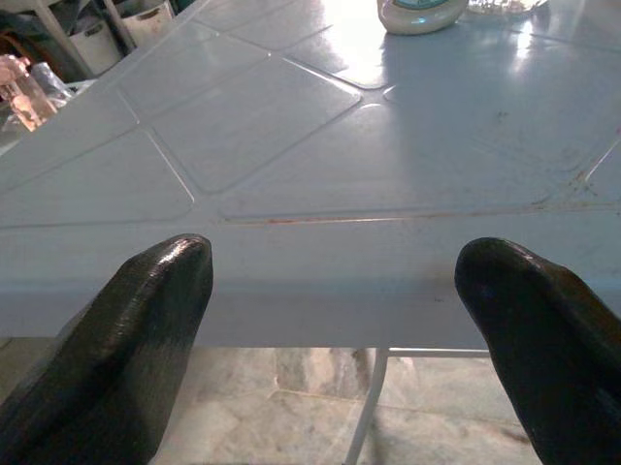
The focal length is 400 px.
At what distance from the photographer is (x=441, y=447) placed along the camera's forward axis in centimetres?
76.4

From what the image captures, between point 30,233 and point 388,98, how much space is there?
18.0cm

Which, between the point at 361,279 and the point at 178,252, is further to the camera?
the point at 361,279

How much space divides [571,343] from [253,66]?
0.274 meters

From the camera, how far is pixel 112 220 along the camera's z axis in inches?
6.47

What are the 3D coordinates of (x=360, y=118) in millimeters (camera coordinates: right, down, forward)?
(22, -57, 197)

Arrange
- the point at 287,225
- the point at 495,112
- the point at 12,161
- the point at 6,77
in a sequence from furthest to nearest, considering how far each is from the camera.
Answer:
1. the point at 6,77
2. the point at 12,161
3. the point at 495,112
4. the point at 287,225

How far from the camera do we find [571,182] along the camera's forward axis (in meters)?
0.137

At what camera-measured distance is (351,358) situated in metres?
0.918

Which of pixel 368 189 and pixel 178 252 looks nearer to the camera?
pixel 178 252

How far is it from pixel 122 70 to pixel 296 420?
0.750m

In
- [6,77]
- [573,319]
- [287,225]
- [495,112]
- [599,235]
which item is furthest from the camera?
[6,77]

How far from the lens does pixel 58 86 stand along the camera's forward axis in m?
1.074

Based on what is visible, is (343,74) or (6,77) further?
(6,77)

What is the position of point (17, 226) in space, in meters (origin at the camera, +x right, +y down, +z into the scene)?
(-0.134, -0.003, 0.177)

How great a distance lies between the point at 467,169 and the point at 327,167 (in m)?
0.056

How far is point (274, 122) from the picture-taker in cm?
21.2

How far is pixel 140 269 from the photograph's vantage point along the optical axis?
7.3 cm

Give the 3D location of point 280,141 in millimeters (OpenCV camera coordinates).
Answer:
(-17, -45, 195)

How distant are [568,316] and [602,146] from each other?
113mm

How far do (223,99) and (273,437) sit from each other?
0.780 meters

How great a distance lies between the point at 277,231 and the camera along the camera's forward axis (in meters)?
0.144

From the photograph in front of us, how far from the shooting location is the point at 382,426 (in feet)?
2.643
